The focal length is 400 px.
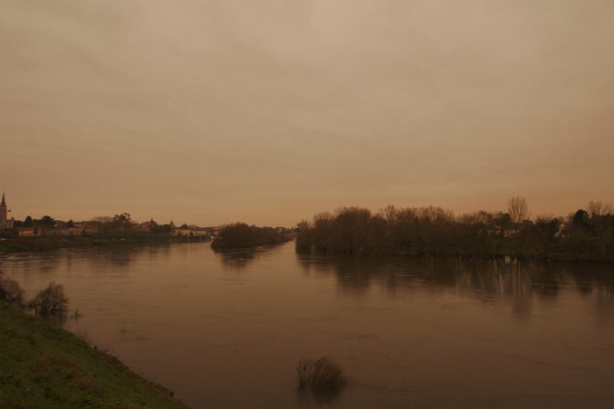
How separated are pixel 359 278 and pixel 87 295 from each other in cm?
2031

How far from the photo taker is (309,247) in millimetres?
76417

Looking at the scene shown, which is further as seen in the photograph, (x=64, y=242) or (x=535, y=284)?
(x=64, y=242)

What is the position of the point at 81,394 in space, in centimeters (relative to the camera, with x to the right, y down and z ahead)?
(-377, 321, 693)

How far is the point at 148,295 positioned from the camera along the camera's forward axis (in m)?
26.7

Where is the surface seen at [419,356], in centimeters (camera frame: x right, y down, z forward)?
(407, 545, 1400)

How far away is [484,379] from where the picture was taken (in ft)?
38.8

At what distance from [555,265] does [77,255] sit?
2452 inches

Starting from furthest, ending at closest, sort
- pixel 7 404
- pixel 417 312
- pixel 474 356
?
pixel 417 312 > pixel 474 356 > pixel 7 404

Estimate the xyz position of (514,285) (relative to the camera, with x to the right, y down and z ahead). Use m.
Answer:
(16.16, 6.32, 29.79)

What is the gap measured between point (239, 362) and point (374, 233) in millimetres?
51063

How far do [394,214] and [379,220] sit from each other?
6.01 metres

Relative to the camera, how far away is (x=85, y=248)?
76.0 meters

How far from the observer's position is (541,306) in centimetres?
2171

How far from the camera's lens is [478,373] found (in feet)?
40.5

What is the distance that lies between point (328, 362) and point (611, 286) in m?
26.5

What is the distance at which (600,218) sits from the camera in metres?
47.1

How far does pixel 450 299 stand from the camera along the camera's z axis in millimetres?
23942

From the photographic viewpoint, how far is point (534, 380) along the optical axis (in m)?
11.7

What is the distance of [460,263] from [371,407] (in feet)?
133

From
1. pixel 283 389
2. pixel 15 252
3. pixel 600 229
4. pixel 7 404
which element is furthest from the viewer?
pixel 15 252

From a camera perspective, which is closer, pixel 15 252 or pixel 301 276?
pixel 301 276

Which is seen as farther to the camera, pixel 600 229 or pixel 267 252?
pixel 267 252
